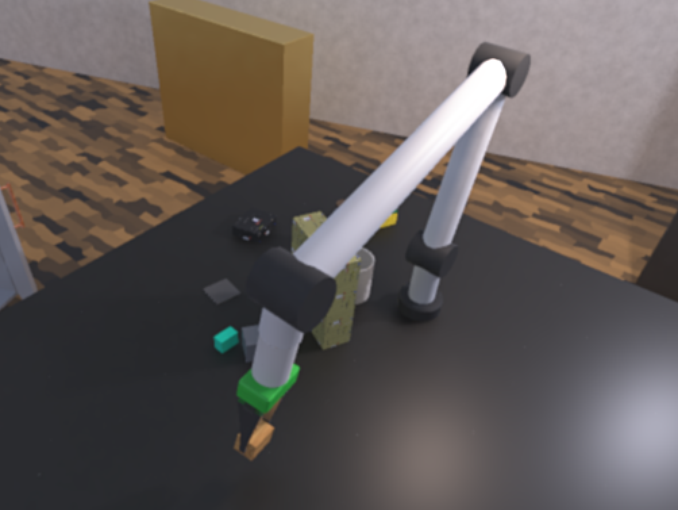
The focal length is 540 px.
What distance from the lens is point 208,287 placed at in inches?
44.94

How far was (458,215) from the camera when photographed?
1007 millimetres

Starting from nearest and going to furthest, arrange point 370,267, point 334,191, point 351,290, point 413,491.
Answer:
1. point 413,491
2. point 351,290
3. point 370,267
4. point 334,191

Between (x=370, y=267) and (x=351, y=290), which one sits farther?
(x=370, y=267)

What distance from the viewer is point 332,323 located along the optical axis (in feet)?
3.292

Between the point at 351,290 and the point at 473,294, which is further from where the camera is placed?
the point at 473,294

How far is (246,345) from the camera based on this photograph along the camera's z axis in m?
0.968

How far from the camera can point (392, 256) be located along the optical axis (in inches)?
50.67

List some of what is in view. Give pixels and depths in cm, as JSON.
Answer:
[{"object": "tile", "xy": [222, 291], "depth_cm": 113.5}]

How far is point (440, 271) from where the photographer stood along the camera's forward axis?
1.033 meters

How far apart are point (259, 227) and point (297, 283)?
2.401ft

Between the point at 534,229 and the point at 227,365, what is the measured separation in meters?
2.165

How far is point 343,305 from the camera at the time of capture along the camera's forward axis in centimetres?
98.5

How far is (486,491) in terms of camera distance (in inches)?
33.16

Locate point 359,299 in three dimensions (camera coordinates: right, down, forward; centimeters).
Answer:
(4.4, 9.5, 114.2)

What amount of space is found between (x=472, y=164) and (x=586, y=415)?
494mm

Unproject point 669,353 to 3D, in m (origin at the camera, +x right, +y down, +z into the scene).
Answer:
(0.671, 0.201, 1.116)

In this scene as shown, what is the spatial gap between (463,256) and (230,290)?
0.566 m
